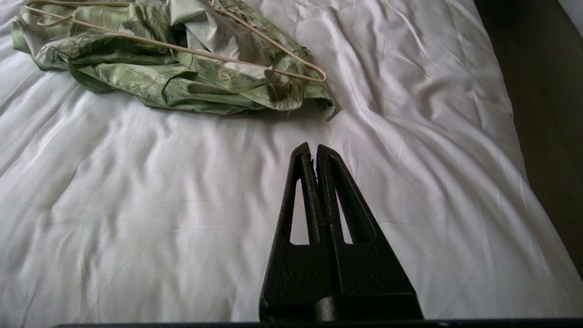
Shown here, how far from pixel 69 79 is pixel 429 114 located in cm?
47.1

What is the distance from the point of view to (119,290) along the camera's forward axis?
0.25 metres

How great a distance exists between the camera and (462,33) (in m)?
0.47

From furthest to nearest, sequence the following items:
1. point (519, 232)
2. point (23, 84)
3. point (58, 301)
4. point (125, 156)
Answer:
1. point (23, 84)
2. point (125, 156)
3. point (519, 232)
4. point (58, 301)

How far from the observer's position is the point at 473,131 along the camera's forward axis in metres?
0.35

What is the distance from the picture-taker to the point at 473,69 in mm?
422

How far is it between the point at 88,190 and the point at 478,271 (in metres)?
0.39

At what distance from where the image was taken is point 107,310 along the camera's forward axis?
0.24 meters

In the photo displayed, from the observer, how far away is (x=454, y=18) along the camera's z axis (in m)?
0.49

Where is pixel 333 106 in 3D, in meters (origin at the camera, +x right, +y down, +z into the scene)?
(0.050, -0.072, 0.354)

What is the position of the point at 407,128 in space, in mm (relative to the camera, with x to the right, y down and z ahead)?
(137, -45, 346)

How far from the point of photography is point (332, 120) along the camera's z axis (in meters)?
0.35

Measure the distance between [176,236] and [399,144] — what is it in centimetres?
25.4

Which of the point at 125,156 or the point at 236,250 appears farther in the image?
the point at 125,156

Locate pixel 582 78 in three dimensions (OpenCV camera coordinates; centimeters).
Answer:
(100.7, -30.3, 99.7)

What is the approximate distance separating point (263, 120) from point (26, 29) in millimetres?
319

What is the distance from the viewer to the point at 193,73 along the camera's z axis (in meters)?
0.35

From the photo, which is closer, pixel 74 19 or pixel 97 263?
pixel 97 263

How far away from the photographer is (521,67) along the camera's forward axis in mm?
1339

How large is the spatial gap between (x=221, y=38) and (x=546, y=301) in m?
0.43

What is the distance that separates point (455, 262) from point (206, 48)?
373 millimetres

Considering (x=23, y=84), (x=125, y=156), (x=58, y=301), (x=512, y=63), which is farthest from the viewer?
(x=512, y=63)

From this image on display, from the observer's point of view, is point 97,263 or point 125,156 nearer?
point 97,263
